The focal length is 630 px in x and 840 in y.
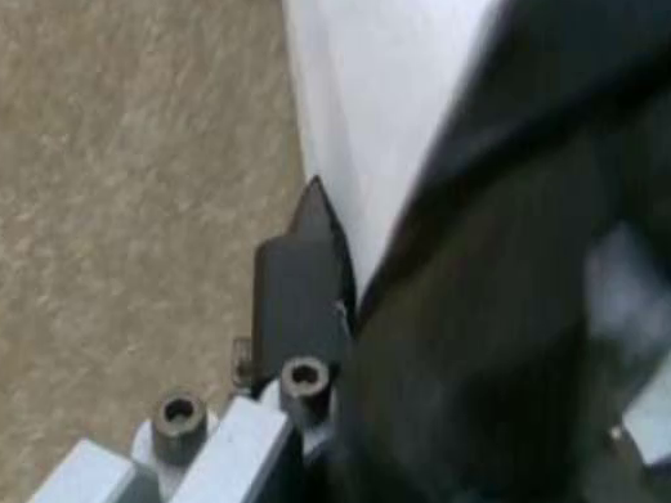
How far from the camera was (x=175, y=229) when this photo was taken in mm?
318

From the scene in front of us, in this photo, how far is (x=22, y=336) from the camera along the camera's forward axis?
0.28 meters

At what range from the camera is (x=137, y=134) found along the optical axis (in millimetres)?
313

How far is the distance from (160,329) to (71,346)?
43 millimetres

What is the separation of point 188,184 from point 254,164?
0.128 feet

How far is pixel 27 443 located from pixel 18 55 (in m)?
0.14

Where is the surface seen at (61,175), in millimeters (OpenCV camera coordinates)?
(-135, -28, 293)

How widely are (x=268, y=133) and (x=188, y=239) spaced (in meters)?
0.07

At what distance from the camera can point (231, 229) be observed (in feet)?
1.09

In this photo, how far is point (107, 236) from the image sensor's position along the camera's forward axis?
302mm

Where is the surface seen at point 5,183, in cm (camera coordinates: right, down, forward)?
(-15.6, -2.4, 28.1)

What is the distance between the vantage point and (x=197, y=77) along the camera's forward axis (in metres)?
0.33

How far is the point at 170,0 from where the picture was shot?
32.9 cm

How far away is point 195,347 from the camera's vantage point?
31.8 cm

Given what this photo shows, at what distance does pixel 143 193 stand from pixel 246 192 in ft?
0.18

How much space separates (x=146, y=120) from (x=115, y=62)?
27 mm

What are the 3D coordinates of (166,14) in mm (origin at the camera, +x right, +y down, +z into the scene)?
(-92, -96, 327)

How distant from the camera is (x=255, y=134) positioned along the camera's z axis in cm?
34.5
